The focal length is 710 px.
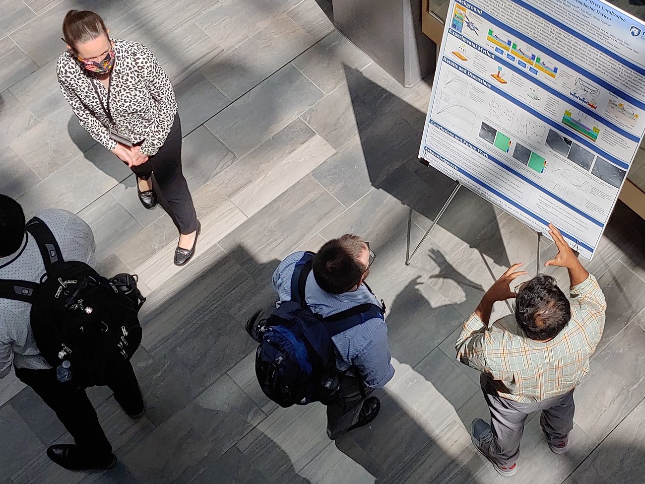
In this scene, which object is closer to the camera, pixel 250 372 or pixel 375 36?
pixel 250 372

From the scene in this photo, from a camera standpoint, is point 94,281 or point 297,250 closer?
point 94,281

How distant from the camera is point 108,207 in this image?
12.6ft

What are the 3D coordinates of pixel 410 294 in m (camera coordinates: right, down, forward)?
(0.43, 0.26, 3.45)

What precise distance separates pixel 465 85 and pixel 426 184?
113cm

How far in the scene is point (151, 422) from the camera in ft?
10.8

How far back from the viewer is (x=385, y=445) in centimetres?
316

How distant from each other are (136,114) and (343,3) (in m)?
1.68

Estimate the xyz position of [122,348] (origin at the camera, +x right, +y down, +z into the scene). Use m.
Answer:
(-0.71, 0.38, 2.53)

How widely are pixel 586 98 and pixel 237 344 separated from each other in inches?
76.5

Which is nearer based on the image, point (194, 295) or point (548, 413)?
point (548, 413)

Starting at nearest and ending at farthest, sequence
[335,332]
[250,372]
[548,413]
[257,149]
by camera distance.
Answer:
1. [335,332]
2. [548,413]
3. [250,372]
4. [257,149]

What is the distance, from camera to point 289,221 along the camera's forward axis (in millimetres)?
3713

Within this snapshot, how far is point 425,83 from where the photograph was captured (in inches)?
161

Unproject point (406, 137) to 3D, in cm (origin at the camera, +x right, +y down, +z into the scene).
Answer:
(46, -57, 390)

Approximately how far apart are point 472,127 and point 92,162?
2.24 meters

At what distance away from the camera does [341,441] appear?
3180mm

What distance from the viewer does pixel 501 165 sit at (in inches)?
109

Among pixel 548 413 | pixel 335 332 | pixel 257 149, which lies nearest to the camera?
pixel 335 332

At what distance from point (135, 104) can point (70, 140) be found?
1.34m

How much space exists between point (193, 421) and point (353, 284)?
137 cm

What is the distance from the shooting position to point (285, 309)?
2.39 metres

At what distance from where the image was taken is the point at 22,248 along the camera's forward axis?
7.44 ft
